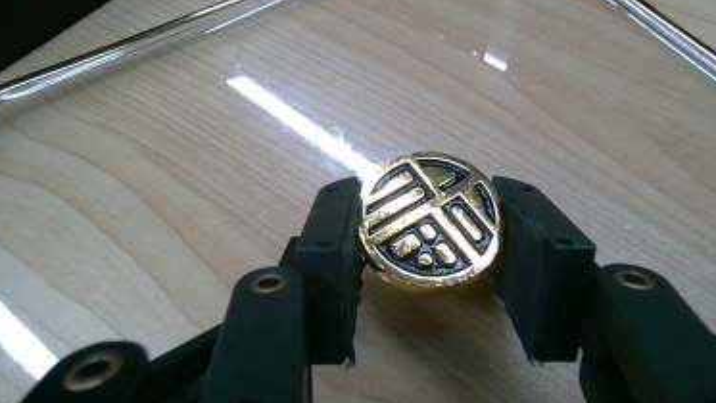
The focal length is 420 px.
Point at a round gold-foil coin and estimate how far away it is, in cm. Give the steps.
Position in the image: (430, 219)
Opposite edges: (363, 219), (500, 219)
Size in the image = 500 - 363 = 137 px
True size ~ 2.7 cm
Depth = focal length * true size / size in the image = 420 * 2.7 / 137 = 8.3 cm
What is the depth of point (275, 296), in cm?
6.3
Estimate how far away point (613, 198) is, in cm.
12.5
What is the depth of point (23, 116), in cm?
14.9
